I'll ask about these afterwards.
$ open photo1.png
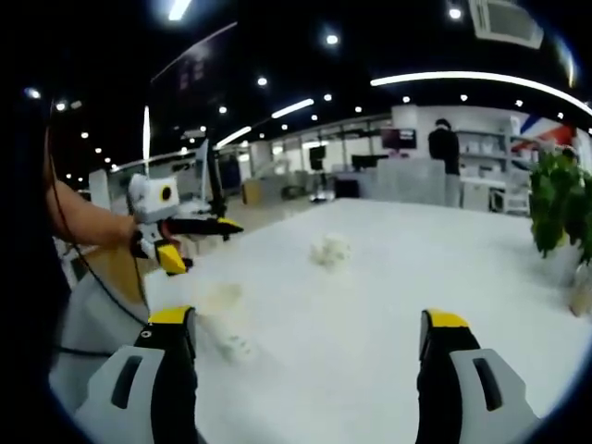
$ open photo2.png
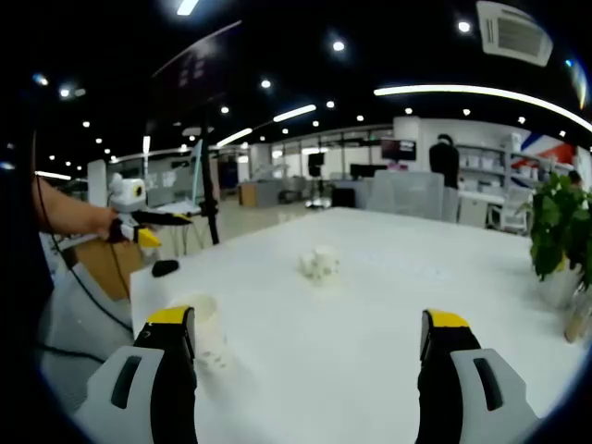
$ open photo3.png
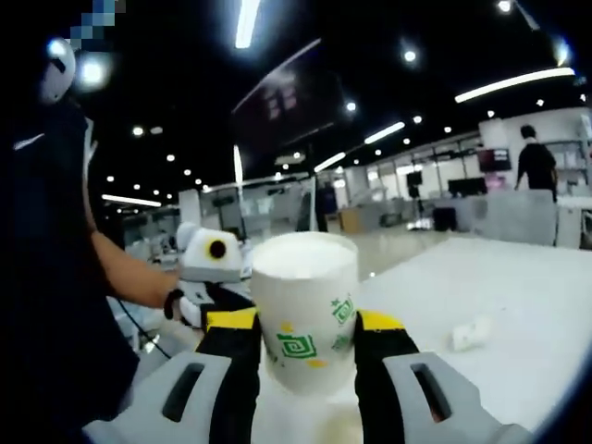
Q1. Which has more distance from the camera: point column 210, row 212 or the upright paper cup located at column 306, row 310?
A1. point column 210, row 212

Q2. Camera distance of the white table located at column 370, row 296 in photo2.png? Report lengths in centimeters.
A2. approximately 37 cm

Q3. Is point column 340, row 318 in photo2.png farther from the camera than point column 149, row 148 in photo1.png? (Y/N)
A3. N

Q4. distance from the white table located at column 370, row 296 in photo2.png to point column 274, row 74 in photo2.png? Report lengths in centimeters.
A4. approximately 380 cm

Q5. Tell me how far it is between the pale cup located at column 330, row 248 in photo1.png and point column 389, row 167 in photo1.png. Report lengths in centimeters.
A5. approximately 90 cm

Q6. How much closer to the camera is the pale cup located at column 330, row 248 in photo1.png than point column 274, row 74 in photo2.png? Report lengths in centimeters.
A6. 234 cm

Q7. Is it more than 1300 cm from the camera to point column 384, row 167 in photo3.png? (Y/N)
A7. N

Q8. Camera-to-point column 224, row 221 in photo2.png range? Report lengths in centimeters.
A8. approximately 443 cm

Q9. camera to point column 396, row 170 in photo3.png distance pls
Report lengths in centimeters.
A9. approximately 543 cm

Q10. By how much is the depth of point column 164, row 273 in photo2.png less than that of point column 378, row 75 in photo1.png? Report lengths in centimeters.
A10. 248 cm

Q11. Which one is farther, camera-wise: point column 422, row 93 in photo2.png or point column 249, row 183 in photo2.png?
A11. point column 249, row 183 in photo2.png

